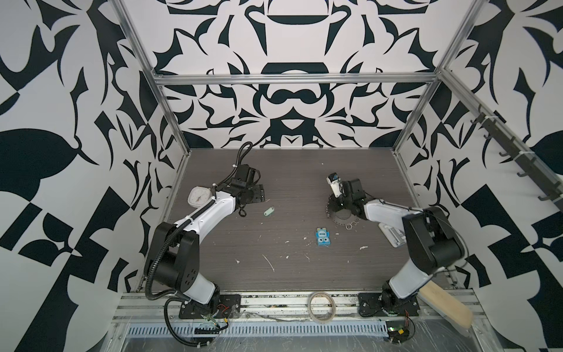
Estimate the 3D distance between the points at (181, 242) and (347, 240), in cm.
69.5
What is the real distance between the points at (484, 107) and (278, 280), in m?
0.916
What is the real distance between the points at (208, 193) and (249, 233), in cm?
26.2
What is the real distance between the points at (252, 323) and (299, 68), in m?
0.967
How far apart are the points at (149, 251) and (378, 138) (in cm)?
116.0
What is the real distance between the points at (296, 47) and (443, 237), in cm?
79.6
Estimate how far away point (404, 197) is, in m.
1.079
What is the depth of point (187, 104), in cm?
104.8
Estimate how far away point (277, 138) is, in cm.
122.7
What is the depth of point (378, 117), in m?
1.126
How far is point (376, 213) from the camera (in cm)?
65.1
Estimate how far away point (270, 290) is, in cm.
79.4
